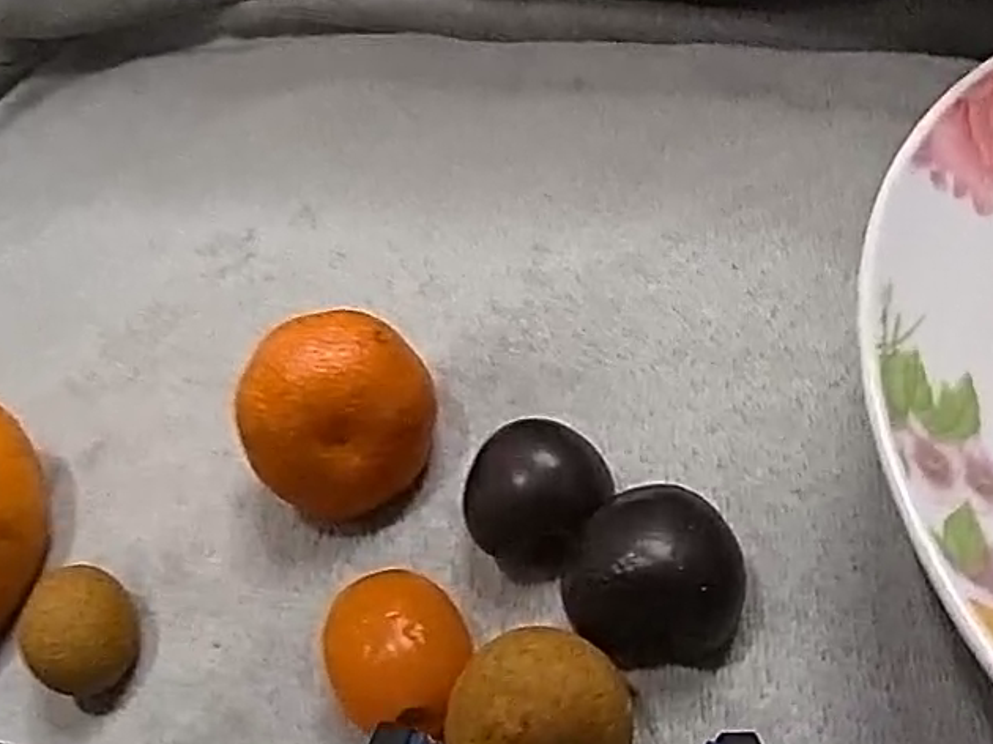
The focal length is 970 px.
[request] Suppose the mandarin located at x=333, y=415 is pushed on its right side, camera view. Does it slide toward the brown fruit located at x=538, y=730? Return JSON.
[reply] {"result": "no"}
[request] To shrink the gap between the mandarin located at x=333, y=415 and the brown fruit located at x=538, y=730, which way in the picture should the mandarin located at x=333, y=415 be slid, left or right? Return JSON.
[reply] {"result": "right"}
[request] Which of the brown fruit located at x=538, y=730 or the mandarin located at x=333, y=415 leaves more empty space between itself and the bottom of the image? Return JSON.
[reply] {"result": "the mandarin"}
[request] If someone looks at this photo as it is, which side, right or left, should they search for the flowered plate located at x=955, y=398? Return JSON.
[reply] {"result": "right"}
